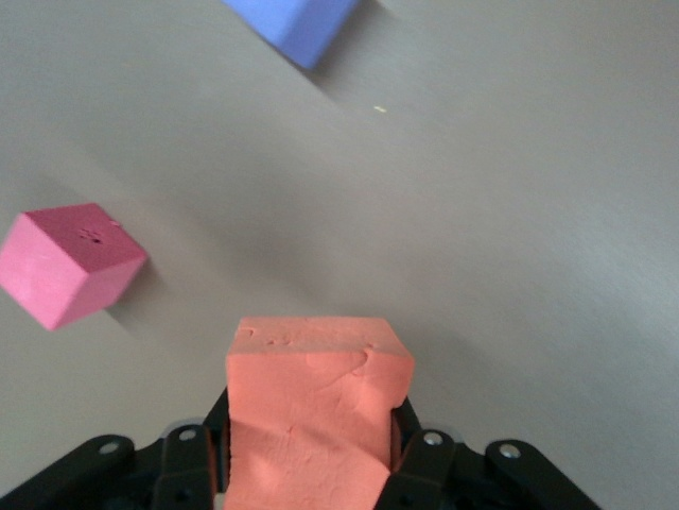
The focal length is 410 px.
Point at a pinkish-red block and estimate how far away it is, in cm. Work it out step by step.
Pixel: (70, 265)
Endpoints: (18, 216), (112, 304)
Size in the image = sqrt((112 - 18)^2 + (304 - 216)^2) = 129 px
Physical size ≈ 8.9 cm
Distance from the camera = focal length * physical size / size in the image = 410 * 8.9 / 129 = 28.3 cm
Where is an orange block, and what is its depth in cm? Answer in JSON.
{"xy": [316, 409], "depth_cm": 13.1}
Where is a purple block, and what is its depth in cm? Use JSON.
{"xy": [292, 23], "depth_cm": 20.4}
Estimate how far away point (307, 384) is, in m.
0.131
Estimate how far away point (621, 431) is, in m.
0.270
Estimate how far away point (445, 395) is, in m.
0.292
